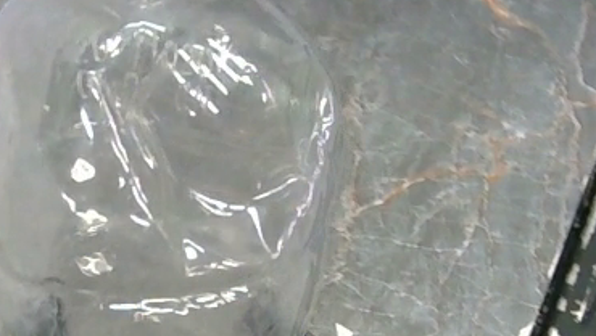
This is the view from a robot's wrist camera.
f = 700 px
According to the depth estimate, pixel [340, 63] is 41 centimetres from the camera.
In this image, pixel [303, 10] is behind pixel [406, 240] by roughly 7 centimetres.
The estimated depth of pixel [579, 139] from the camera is 39 centimetres.
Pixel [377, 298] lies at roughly 34 centimetres from the camera.
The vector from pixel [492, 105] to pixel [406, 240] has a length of 9 centimetres.
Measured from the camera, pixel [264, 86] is 8 centimetres away.
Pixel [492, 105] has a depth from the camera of 40 centimetres.
